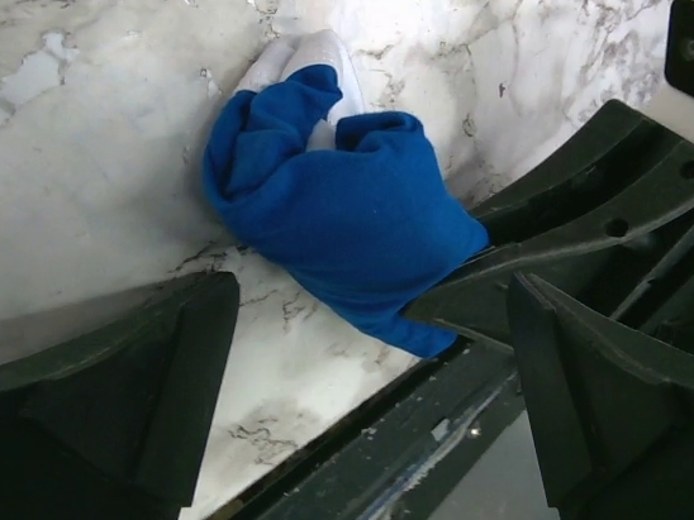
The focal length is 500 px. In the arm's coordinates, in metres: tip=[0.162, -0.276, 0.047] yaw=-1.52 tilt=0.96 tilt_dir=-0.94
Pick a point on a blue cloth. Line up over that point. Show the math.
Blue cloth: at (361, 222)
Spot straight below the gripper: (356, 279)
Error right in the image ≈ -0.006 m
Error up in the image ≈ 0.023 m
Image right, in the arm's axes = (cos(yaw), sin(yaw)) = (cos(-1.52), sin(-1.52)) = (0.051, -0.999)
Image up, in the arm's axes = (-sin(yaw), cos(yaw)) = (0.999, 0.051)
Move = error right · image right + error up · image up = -0.006 · (0.051, -0.999) + 0.023 · (0.999, 0.051) = (0.023, 0.007) m
New position = tip + move = (0.162, -0.276) + (0.023, 0.007) = (0.185, -0.269) m
Distance to move = √(0.023² + 0.007²) = 0.024 m
Lined up already (within 0.02 m)? 0.024 ≥ 0.02, so no
